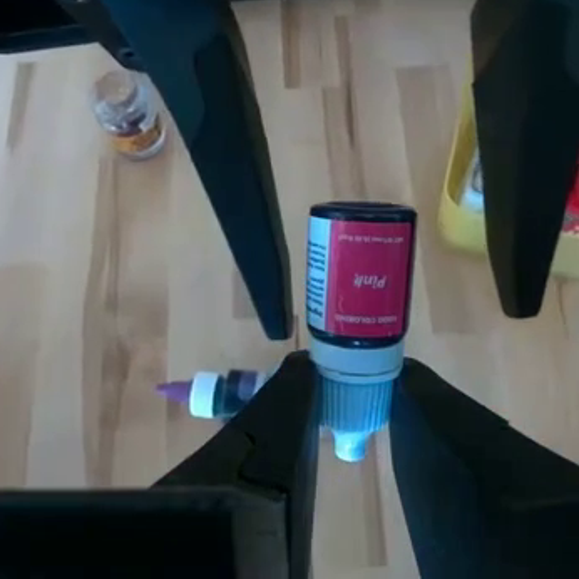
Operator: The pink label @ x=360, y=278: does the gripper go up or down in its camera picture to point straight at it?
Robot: Up
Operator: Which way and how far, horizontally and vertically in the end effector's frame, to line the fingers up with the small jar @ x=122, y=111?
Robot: Left by 5.3 inches; up by 1.6 inches
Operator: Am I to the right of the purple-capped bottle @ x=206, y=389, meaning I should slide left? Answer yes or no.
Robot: Yes
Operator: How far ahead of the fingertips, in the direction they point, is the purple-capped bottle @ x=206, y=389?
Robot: Approximately 7.2 inches
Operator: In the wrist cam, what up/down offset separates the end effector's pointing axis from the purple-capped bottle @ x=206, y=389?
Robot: Down by 4.4 inches
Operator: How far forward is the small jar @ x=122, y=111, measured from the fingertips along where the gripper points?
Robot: Approximately 11.4 inches
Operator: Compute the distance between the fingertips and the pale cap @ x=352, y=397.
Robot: Approximately 0.6 inches
